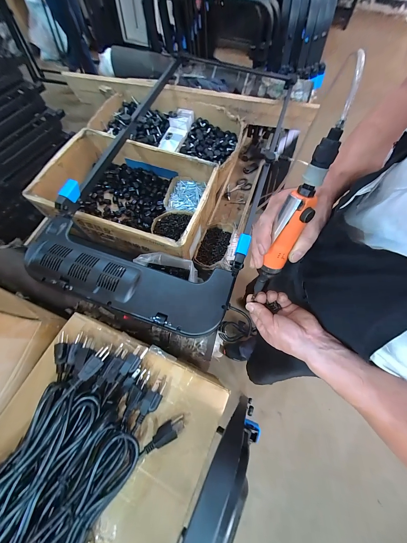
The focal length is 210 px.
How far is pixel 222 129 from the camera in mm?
927

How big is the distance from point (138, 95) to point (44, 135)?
0.761m

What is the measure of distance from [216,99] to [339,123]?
87.3 cm

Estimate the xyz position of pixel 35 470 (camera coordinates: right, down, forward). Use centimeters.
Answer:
(-24.8, 29.4, 30.9)

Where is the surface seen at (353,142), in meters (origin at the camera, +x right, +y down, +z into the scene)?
(0.240, -0.206, 0.333)

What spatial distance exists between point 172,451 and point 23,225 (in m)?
1.822

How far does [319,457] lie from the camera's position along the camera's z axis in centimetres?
108.9

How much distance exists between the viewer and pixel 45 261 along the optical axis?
1.555 ft

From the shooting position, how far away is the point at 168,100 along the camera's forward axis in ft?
3.016

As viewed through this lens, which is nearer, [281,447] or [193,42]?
[281,447]

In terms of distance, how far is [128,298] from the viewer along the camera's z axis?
0.459m

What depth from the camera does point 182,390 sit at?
1.220 feet

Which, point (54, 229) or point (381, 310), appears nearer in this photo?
point (381, 310)

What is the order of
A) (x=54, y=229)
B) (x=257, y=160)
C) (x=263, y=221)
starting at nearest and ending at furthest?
(x=263, y=221) → (x=54, y=229) → (x=257, y=160)

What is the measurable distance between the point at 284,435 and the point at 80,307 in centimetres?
123.0

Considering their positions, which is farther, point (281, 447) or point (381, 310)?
point (281, 447)

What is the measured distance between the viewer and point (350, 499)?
105.0 cm

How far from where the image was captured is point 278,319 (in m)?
0.371

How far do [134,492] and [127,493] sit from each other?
0.036 ft

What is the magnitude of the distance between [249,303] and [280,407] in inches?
42.80

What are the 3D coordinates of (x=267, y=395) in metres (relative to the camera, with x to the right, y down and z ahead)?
(0.363, 0.708, 1.194)

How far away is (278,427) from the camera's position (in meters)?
1.122

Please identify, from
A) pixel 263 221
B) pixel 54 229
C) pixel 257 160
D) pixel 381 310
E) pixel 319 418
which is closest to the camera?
pixel 381 310
